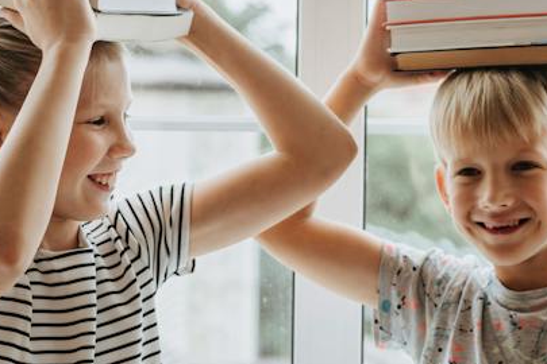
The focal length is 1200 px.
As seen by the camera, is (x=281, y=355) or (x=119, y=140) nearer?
(x=119, y=140)

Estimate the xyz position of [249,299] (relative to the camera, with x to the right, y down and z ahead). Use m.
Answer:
(-0.04, 0.18, 1.83)

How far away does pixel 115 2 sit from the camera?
1368mm

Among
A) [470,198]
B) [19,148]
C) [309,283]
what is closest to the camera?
[19,148]

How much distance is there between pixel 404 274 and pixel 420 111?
1.03 ft

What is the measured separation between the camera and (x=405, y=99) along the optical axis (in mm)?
1817

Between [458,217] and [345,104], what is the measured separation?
8.9 inches

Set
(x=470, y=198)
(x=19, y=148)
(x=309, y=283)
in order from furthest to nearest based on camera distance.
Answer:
(x=309, y=283) > (x=470, y=198) > (x=19, y=148)

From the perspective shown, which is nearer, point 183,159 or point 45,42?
point 45,42

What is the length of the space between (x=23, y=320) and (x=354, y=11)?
27.2 inches

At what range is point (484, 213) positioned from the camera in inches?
59.4

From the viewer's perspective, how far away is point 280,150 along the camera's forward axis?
1543 mm

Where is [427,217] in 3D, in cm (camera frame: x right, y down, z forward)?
(23, 5, 183)

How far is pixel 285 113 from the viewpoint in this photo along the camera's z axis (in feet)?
5.03

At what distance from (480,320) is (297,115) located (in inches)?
13.9

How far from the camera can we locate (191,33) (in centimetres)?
154

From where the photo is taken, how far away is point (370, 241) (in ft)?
5.37

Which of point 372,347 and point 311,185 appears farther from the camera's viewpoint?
point 372,347

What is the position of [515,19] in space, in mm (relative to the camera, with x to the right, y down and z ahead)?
(293, -197, 1459)

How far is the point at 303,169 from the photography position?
5.03ft

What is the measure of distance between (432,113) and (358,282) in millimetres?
249

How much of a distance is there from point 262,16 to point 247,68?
309mm

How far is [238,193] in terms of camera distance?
154 cm
